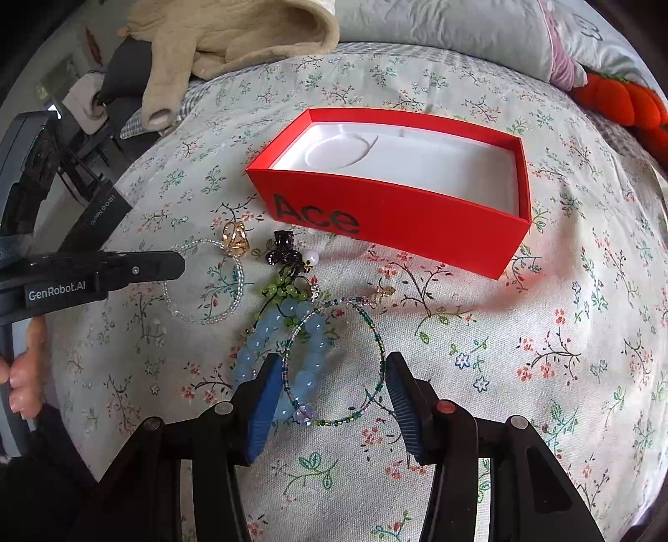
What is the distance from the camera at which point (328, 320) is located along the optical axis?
151mm

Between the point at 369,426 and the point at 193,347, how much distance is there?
12.7cm

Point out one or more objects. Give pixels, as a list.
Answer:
- orange plush toy (626,104)
- clear bead bracelet (208,284)
- thin multicoloured bead bracelet (378,341)
- beige plush blanket (217,45)
- pale blue bead bracelet (267,333)

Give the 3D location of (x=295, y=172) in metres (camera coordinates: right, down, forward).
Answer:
(-0.024, -0.072, 0.139)

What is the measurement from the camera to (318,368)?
0.449ft

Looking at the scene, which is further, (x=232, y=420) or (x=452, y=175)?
(x=452, y=175)

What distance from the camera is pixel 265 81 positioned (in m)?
0.364

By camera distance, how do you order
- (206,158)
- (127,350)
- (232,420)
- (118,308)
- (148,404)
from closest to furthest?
(232,420), (148,404), (127,350), (118,308), (206,158)

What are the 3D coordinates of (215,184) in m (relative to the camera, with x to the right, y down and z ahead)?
(-0.130, -0.118, 0.239)

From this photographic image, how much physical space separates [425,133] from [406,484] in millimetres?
225

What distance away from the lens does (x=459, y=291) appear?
0.142 m

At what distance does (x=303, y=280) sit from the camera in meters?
0.164

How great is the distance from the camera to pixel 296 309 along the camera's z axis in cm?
15.4

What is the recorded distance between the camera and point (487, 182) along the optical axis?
131 millimetres

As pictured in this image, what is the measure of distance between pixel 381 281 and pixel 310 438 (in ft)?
0.325

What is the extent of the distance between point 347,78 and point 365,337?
1.341 feet

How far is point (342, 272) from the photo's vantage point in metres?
0.164

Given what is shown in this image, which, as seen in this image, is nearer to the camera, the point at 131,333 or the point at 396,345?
the point at 396,345
